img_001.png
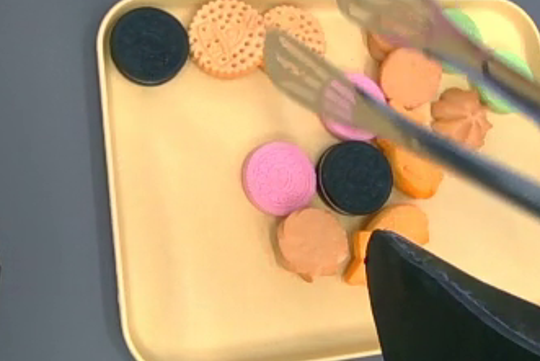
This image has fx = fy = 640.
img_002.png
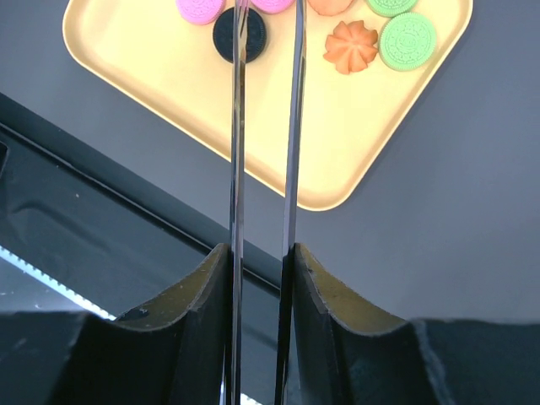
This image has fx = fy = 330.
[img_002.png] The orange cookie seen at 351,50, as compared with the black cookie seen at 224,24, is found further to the right in the image.
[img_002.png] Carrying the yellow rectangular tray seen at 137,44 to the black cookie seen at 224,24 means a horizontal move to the right in the frame.
